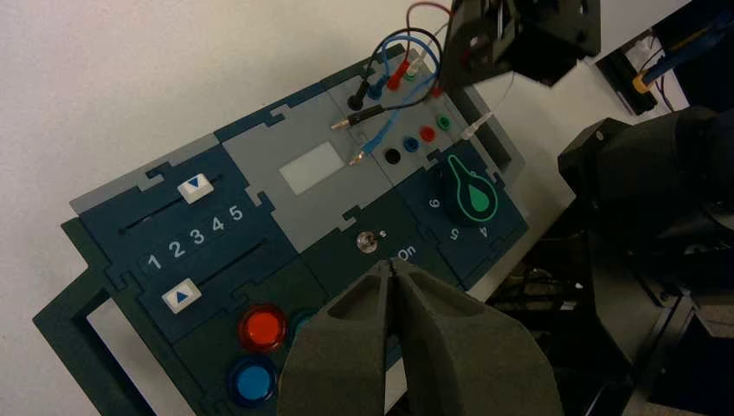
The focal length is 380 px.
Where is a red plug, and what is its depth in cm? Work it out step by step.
Location: (393, 82)
Edge pixels: (390, 89), (405, 60)
Apparent size = sqrt((405 - 390)^2 + (89 - 60)^2) = 33 px
True size ≈ 2.9 cm
Depth = focal length * true size / apparent size = 380 * 2.9 / 33 = 33.4 cm
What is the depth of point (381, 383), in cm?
7.0
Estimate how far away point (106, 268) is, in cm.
22.7
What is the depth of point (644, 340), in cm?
36.8
